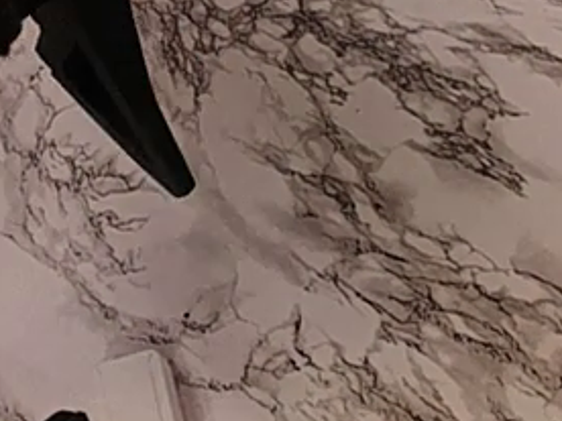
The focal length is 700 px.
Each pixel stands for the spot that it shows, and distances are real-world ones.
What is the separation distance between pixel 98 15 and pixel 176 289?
194mm

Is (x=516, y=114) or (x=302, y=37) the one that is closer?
(x=516, y=114)

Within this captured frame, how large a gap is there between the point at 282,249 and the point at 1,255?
0.167m

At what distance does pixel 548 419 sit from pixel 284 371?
12.3 centimetres

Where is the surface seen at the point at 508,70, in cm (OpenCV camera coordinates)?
(13.9, -8.5, 40.8)

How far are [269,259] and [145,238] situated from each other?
2.84 inches

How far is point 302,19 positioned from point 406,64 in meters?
0.084

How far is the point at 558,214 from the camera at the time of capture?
1.134 feet

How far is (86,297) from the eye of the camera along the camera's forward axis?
367mm

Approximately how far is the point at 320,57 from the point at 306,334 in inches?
7.42

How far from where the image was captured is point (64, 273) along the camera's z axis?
379 millimetres

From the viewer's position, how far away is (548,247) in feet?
1.105

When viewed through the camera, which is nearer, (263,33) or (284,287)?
(284,287)

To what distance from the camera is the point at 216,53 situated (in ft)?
1.504

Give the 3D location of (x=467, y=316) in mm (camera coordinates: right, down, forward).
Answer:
(87, 52, 326)

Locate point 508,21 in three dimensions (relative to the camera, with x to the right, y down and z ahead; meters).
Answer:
(0.149, -0.123, 0.433)

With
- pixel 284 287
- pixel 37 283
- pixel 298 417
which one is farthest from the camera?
pixel 37 283

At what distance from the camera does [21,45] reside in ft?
1.644

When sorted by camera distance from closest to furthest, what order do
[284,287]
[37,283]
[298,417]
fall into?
[298,417] < [284,287] < [37,283]

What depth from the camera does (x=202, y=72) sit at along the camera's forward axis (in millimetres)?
449

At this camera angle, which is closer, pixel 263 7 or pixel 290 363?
pixel 290 363

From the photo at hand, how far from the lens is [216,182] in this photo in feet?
1.304

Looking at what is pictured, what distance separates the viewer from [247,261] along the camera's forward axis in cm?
36.4
